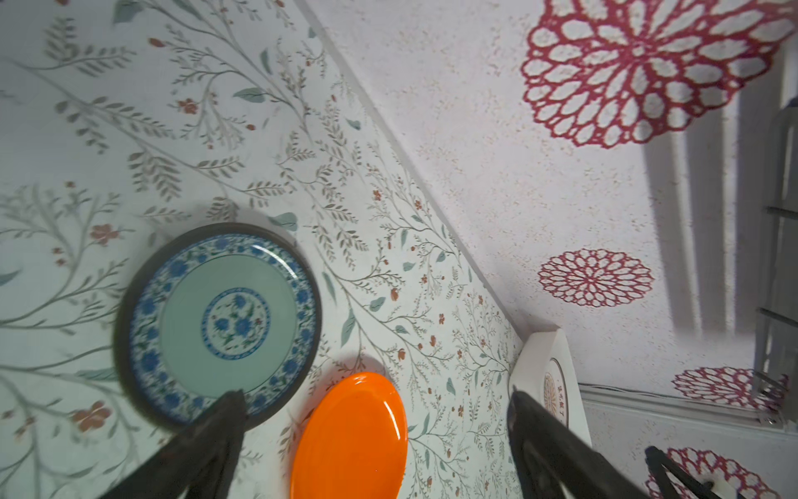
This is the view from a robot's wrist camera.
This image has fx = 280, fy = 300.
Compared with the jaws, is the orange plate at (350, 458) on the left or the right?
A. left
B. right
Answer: A.
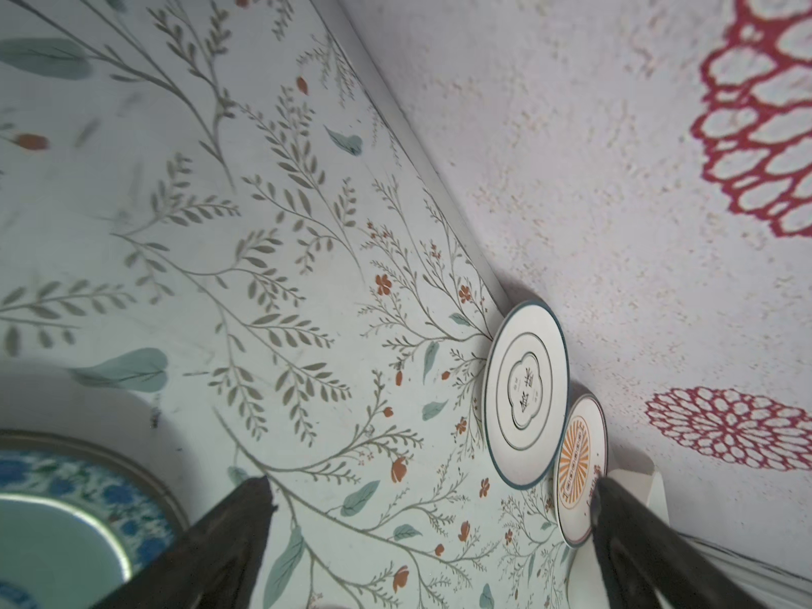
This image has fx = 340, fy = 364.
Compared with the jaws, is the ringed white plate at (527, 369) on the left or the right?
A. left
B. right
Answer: B.
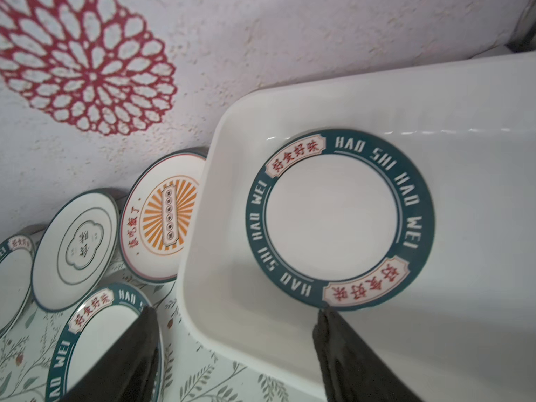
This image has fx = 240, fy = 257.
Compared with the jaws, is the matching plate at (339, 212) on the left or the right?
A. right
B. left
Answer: A.
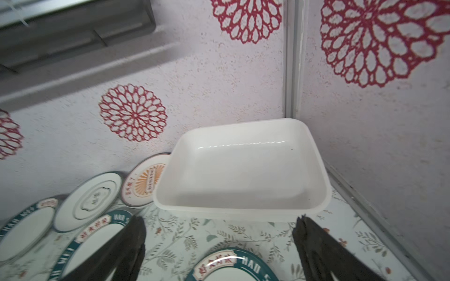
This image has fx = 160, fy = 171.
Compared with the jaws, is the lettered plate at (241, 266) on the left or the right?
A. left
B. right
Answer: B.
